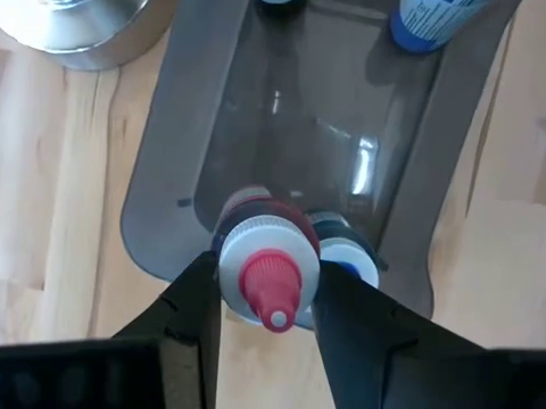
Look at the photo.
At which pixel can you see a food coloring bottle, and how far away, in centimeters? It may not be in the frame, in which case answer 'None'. (265, 260), 9 centimeters
